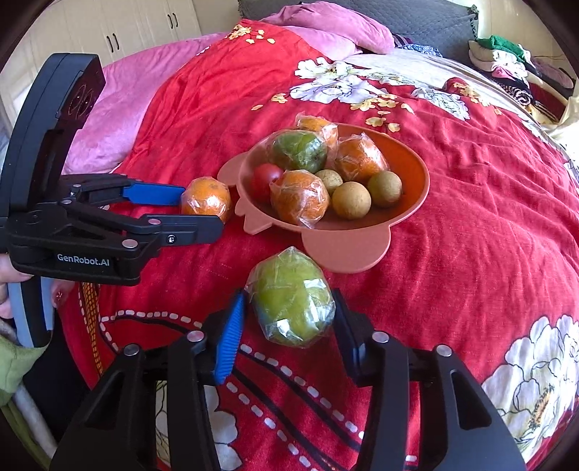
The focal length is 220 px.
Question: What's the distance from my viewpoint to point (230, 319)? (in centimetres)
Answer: around 8.8 cm

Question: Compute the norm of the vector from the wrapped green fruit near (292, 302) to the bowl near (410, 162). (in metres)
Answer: around 0.136 m

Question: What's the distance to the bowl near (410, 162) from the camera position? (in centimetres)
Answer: around 14.7 cm

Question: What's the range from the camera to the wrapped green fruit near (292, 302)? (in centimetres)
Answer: around 9.3 cm

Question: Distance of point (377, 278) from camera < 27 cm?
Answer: yes

